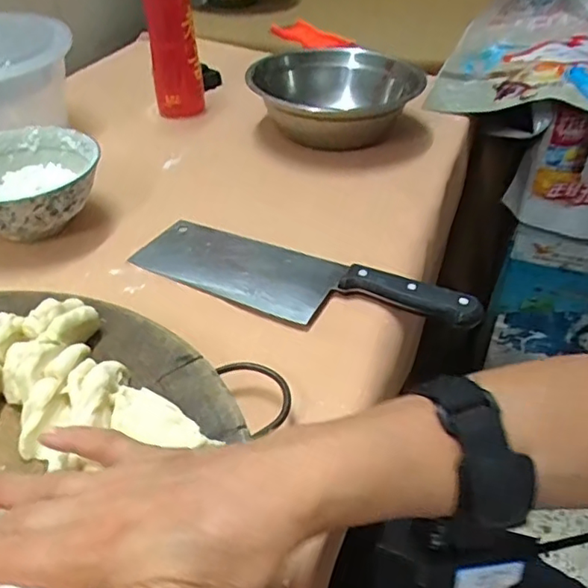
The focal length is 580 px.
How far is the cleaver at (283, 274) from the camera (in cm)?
47.2
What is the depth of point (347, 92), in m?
0.65
